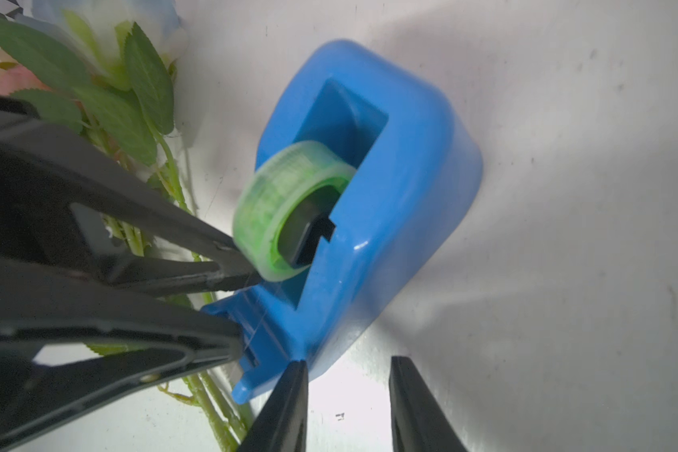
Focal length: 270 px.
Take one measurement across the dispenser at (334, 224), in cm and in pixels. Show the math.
Real size: about 11.7 cm
Opposite edges: (238, 402), (416, 76)
Apparent size = sqrt((416 - 238)^2 + (402 - 76)^2) = 371 px
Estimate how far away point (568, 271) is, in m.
0.084
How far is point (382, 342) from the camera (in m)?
0.112
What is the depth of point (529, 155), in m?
0.090
